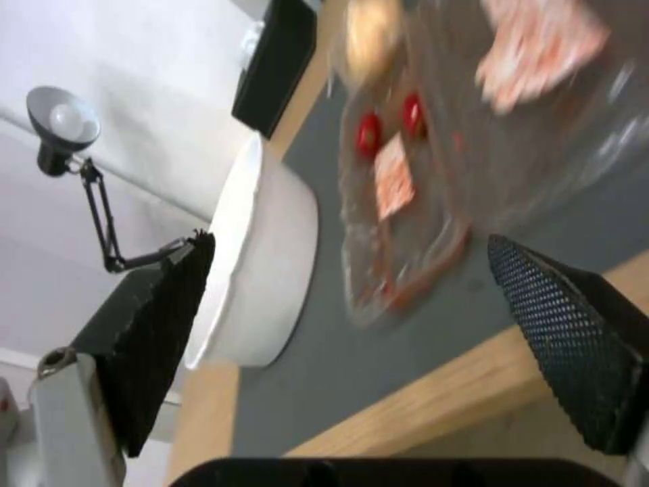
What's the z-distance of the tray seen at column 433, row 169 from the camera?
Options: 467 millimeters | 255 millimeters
255 millimeters

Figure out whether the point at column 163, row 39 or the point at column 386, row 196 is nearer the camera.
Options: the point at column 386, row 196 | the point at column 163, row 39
the point at column 386, row 196

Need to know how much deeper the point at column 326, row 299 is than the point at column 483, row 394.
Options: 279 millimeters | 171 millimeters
171 millimeters

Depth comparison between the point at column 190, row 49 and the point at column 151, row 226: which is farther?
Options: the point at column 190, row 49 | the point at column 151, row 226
the point at column 151, row 226

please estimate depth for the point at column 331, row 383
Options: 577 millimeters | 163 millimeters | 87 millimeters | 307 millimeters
307 millimeters

